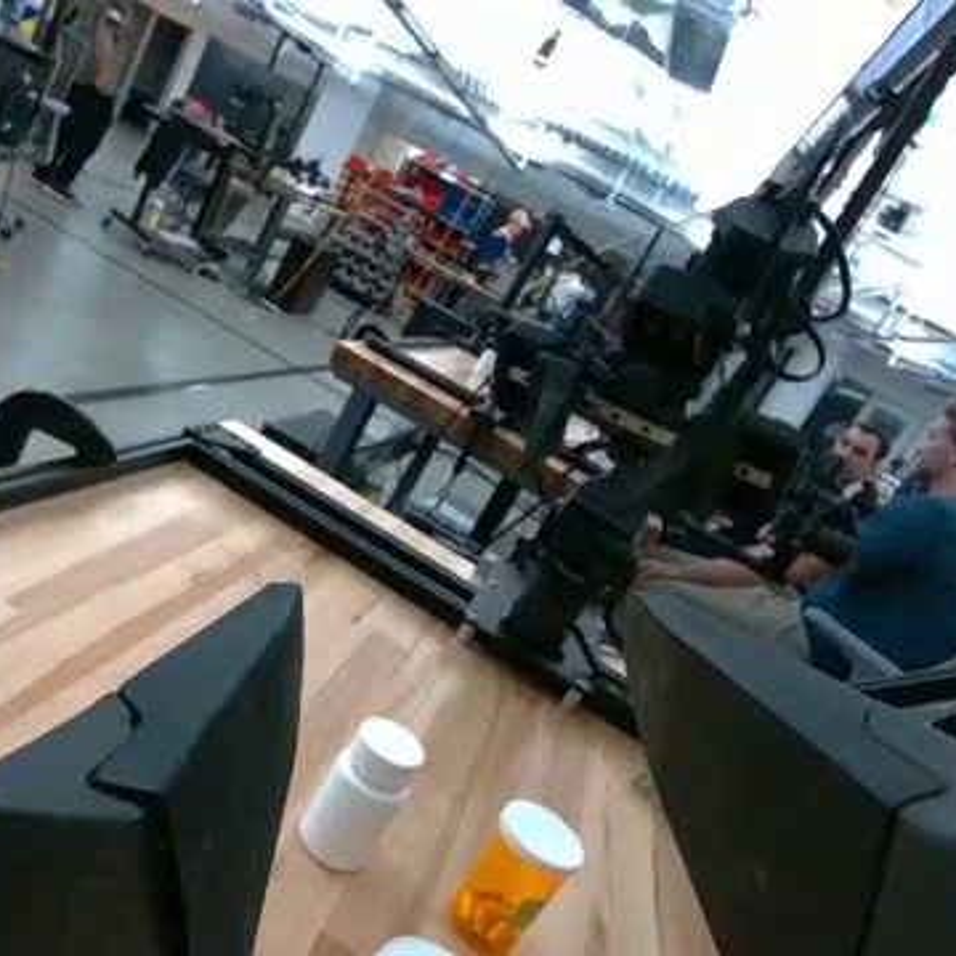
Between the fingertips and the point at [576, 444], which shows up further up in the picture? The point at [576, 444].
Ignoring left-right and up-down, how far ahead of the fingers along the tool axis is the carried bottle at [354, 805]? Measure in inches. Approx. 9.9 inches.
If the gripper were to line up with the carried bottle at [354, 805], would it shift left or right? Left.
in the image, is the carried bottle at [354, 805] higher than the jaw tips No.
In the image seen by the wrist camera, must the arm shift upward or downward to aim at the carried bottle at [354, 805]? Down.
